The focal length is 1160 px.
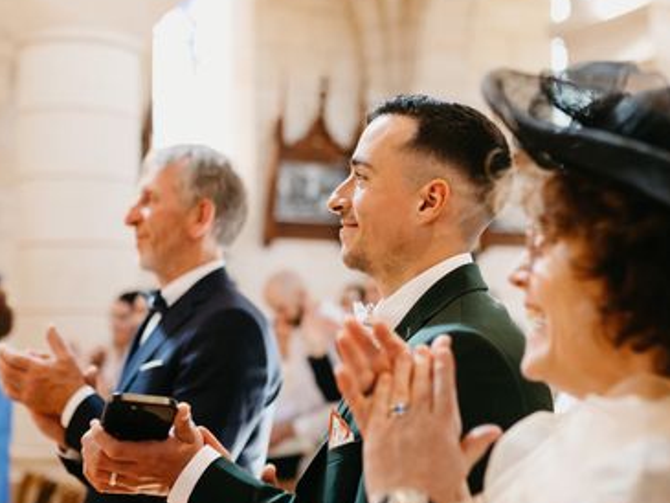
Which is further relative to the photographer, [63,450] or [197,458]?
[63,450]

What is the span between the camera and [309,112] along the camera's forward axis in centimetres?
1032

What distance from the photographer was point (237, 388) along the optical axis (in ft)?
8.23

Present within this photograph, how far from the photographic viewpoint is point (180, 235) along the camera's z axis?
9.03 feet

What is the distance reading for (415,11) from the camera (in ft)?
33.1

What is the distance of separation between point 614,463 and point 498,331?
2.35 feet

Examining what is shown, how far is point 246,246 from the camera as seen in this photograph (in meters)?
9.94

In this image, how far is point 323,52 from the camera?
10443 millimetres

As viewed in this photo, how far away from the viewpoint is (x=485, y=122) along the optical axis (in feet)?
6.54

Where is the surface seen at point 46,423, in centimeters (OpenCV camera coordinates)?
(-62, 37, 250)

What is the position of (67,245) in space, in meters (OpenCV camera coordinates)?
(-1.10, -0.03, 4.82)

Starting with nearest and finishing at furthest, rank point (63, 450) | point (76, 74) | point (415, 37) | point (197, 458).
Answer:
point (197, 458) → point (63, 450) → point (76, 74) → point (415, 37)

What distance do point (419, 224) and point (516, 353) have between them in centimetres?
30

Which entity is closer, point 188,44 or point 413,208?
point 413,208

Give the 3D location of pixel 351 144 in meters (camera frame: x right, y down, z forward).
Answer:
(0.15, -0.95, 10.36)

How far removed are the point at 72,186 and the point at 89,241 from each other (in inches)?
9.2

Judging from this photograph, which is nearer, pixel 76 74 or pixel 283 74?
pixel 76 74

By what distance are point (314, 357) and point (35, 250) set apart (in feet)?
4.59

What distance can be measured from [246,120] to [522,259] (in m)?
8.98

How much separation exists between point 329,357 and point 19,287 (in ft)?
4.75

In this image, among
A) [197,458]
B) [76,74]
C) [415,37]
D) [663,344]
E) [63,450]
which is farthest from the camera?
[415,37]

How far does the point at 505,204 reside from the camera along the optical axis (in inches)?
75.2

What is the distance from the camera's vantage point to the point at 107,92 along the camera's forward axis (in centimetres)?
487
